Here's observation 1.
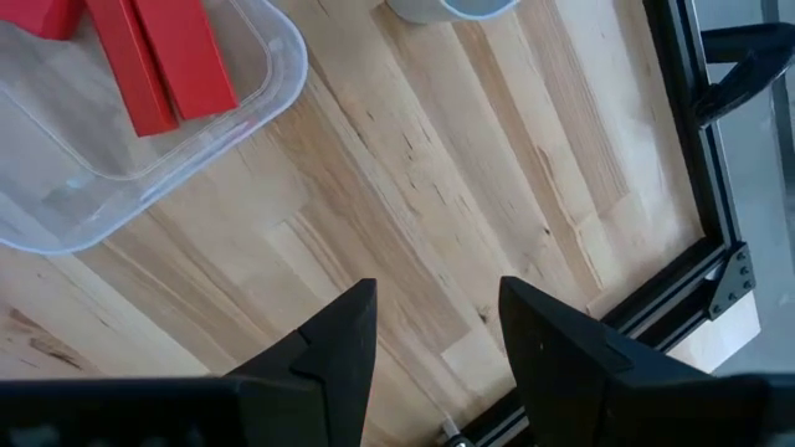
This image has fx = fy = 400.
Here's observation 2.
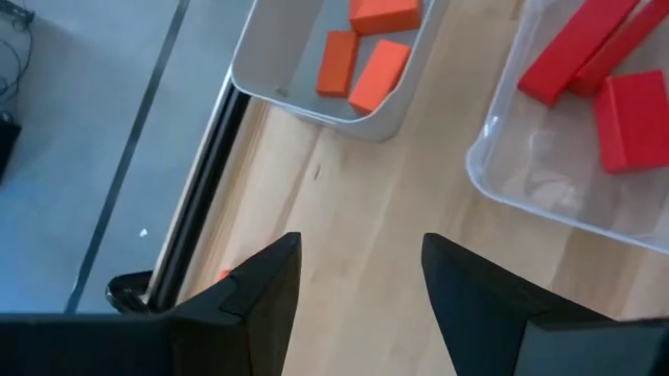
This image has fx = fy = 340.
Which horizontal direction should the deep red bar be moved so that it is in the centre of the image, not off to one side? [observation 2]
Left.
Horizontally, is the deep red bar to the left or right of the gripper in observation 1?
Left.
